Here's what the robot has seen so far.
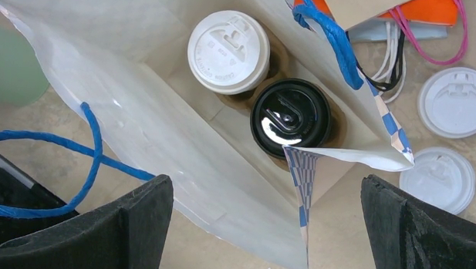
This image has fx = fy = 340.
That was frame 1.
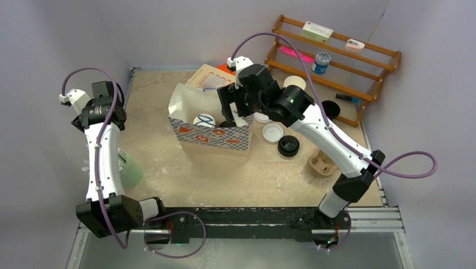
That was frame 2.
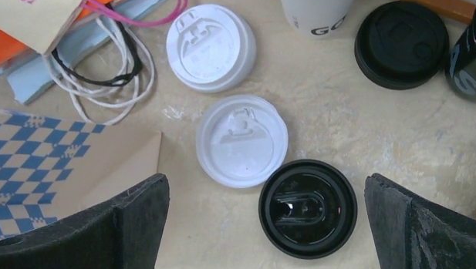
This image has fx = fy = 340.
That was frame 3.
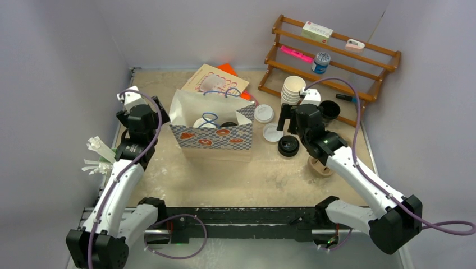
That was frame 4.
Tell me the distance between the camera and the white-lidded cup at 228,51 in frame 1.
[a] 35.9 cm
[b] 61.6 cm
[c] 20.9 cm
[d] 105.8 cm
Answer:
[a] 35.9 cm
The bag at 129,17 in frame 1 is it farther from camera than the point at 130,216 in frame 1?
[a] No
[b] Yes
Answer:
[b] Yes
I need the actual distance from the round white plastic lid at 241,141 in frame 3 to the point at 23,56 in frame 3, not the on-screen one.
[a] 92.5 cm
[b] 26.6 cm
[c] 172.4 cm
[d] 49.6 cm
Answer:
[b] 26.6 cm
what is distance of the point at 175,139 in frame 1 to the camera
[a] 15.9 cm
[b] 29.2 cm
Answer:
[b] 29.2 cm
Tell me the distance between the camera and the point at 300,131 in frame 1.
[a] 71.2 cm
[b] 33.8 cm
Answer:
[b] 33.8 cm
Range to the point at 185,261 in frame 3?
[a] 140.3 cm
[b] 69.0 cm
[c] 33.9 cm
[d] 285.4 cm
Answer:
[c] 33.9 cm
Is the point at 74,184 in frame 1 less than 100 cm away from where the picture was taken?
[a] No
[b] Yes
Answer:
[b] Yes
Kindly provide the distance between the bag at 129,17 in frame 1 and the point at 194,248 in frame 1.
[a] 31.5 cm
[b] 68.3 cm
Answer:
[a] 31.5 cm
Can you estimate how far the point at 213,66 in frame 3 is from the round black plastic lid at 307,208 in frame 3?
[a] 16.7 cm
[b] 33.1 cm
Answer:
[a] 16.7 cm
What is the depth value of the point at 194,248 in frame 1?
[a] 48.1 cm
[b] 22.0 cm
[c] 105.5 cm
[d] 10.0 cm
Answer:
[a] 48.1 cm
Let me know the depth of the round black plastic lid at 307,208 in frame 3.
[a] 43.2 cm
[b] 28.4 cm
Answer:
[b] 28.4 cm
